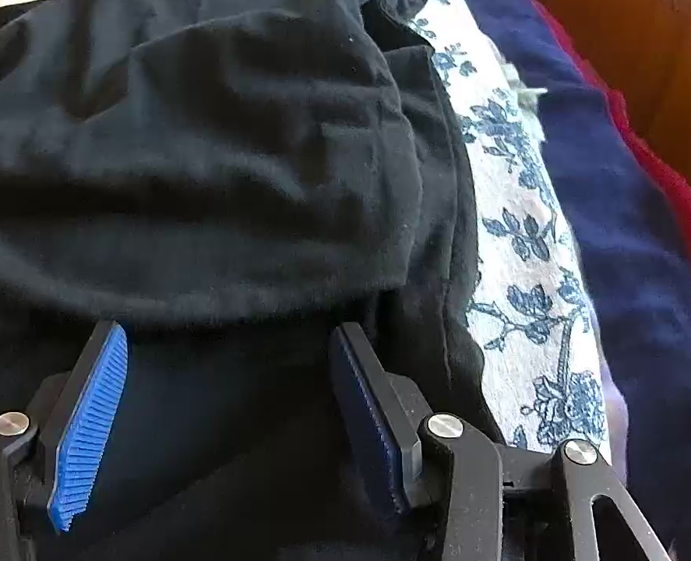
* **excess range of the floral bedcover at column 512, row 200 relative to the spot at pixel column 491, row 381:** 3 centimeters
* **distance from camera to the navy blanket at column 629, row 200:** 51 centimeters
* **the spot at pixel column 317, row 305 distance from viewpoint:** 13 centimeters
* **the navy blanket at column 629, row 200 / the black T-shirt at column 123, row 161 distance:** 56 centimeters
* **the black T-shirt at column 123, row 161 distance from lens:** 14 centimeters
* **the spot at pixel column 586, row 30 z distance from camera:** 127 centimeters
